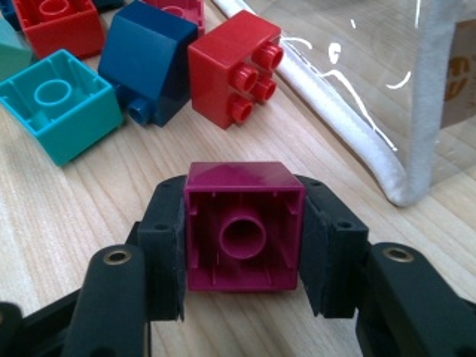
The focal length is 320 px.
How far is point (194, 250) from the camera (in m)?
0.08
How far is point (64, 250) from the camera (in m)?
0.11
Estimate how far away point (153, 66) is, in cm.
12.0
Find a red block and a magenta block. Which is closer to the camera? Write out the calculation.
Red block: at (235, 55), depth ~ 11.2 cm
Magenta block: at (244, 197), depth ~ 8.4 cm
Depths: 8.4 < 11.2
Closer: magenta block
